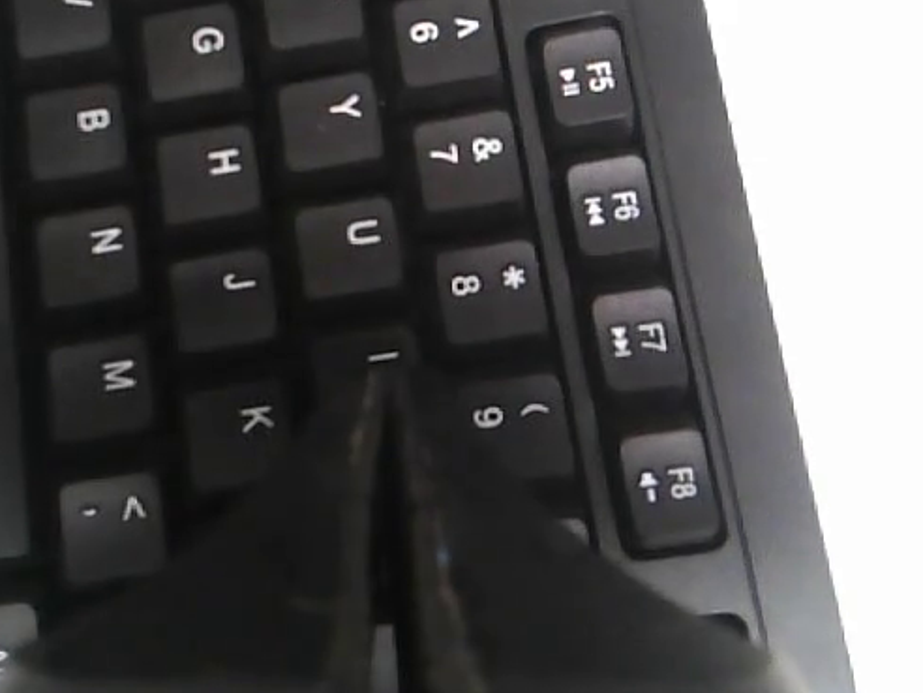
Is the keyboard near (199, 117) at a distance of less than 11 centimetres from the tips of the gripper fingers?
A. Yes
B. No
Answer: A
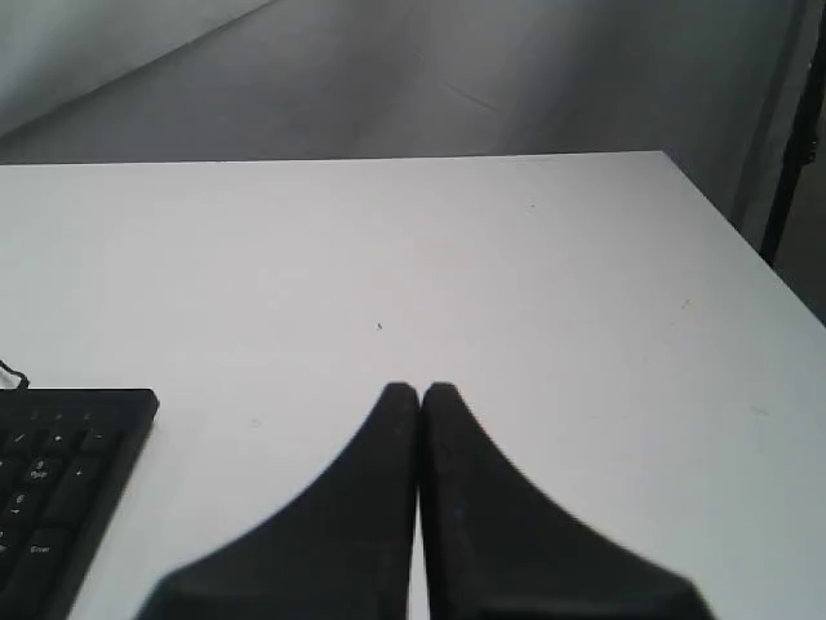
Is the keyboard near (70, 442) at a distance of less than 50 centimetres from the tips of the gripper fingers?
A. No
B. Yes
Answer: B
